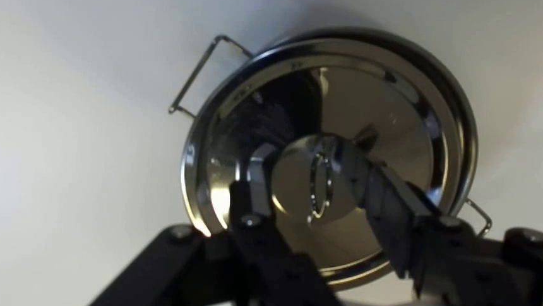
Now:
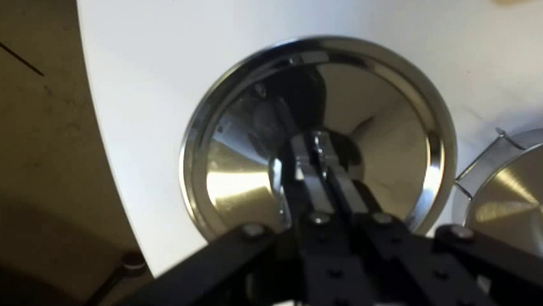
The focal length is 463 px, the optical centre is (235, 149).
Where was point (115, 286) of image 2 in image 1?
hidden
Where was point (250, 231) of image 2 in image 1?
on the gripper
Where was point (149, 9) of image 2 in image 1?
out of view
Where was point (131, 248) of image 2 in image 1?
hidden
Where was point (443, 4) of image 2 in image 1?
out of view
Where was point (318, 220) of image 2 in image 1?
on the gripper
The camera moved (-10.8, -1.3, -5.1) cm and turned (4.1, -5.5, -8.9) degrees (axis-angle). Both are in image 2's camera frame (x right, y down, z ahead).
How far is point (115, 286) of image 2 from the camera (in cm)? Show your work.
Match in image 1: hidden, so can't triangulate
Depth by eye ≈ 121.2 cm
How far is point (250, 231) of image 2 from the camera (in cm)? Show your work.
Match in image 1: it moves with the camera, so can't triangulate
Depth by eye ≈ 12.1 cm
